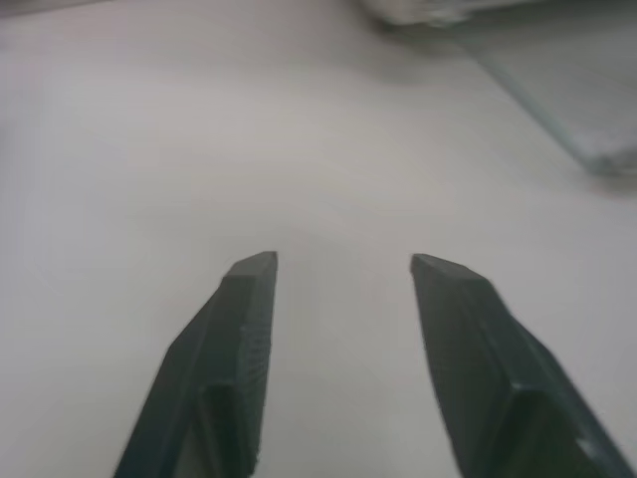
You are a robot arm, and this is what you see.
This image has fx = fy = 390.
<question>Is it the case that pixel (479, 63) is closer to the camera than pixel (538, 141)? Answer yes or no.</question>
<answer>No</answer>
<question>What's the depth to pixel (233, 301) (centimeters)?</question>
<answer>About 7.1 cm.</answer>
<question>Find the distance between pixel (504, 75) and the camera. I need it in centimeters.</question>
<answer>22.5 cm.</answer>
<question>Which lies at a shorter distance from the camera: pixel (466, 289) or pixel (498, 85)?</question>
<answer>Should be pixel (466, 289).</answer>
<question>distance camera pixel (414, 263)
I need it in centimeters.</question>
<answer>The depth is 9.4 cm.</answer>
